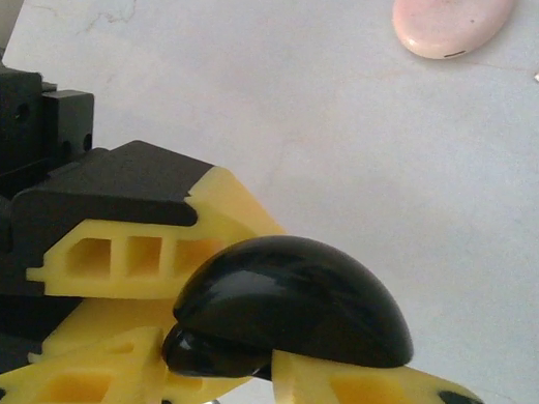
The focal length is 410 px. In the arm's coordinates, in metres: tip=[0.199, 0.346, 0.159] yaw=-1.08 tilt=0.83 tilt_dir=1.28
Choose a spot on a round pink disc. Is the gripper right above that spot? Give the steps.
Round pink disc: pixel (456, 1)
Spot straight below the gripper: (220, 346)
Offset right in the image ≈ 0.036 m
Offset up in the image ≈ 0.129 m
Image right, in the arm's axes = (cos(yaw), sin(yaw)) = (cos(-1.08), sin(-1.08)) = (0.471, -0.882)
Image up, in the arm's axes = (-sin(yaw), cos(yaw)) = (0.882, 0.471)
Move = offset right × image right + offset up × image up = 0.036 × (0.471, -0.882) + 0.129 × (0.882, 0.471) = (0.131, 0.029) m
New position = tip + move = (0.199, 0.346) + (0.131, 0.029) = (0.330, 0.375) m
Length of the move = √(0.131² + 0.029²) = 0.134 m
Lined up (within 0.02 m)? 0.134 ≥ 0.02, so no
